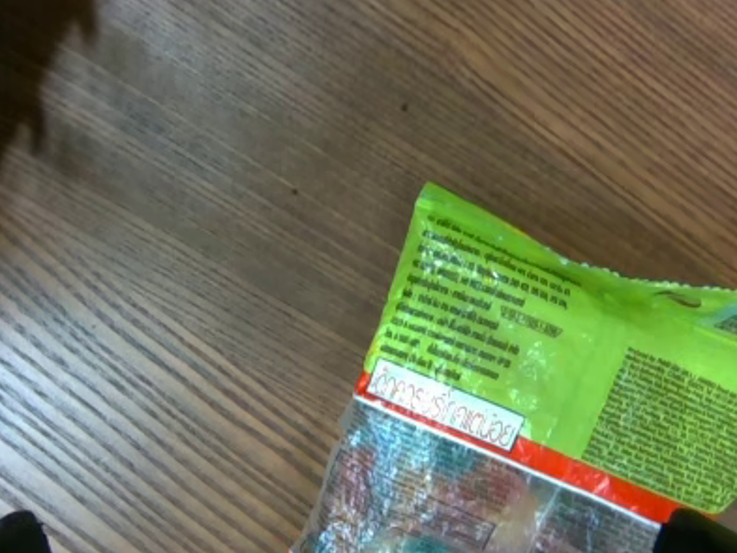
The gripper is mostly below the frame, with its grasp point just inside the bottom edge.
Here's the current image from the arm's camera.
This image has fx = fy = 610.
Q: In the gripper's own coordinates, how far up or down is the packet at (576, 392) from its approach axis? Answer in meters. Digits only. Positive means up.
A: -0.03
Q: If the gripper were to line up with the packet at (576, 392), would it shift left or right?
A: right
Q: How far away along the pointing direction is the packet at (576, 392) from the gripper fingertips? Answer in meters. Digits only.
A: 0.09
